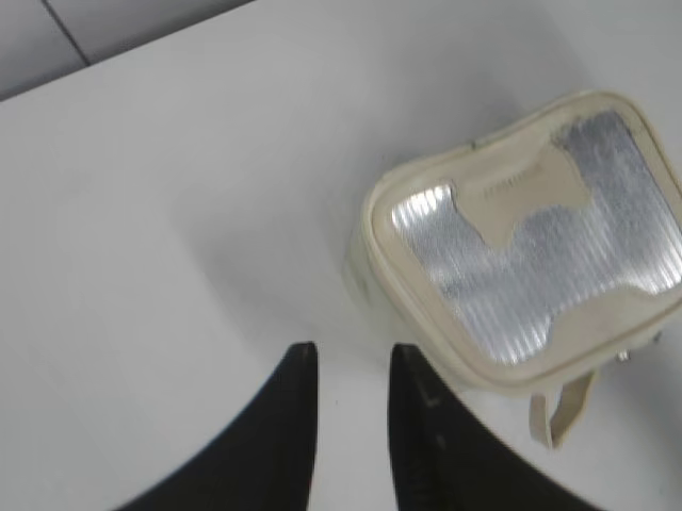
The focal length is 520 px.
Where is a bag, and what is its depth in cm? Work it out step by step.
Pixel: (522, 233)
Edge pixels: (441, 154), (650, 340)
Apparent span = sqrt((650 - 441)^2 + (340 - 154)^2) = 280 px
True span ≈ 14.7 cm
Distance = focal length * true span / apparent span = 520 * 14.7 / 280 = 27.3 cm
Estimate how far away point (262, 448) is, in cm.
7.7
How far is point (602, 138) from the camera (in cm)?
30.5
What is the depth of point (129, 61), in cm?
45.9
